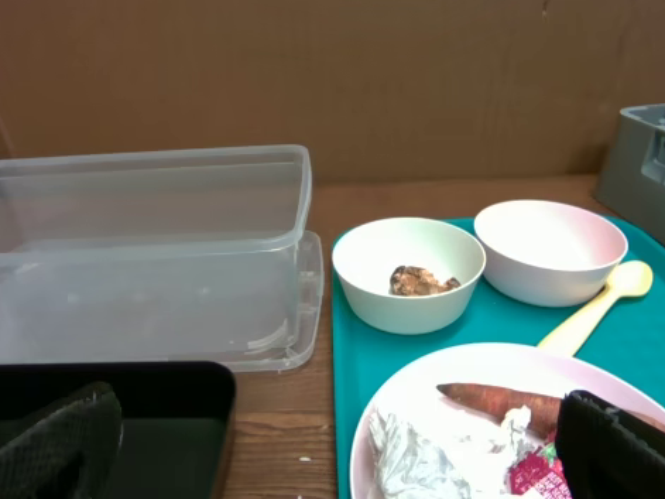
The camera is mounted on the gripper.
tool tip to the white bowl at pixel <390, 243> (inches): 12.3
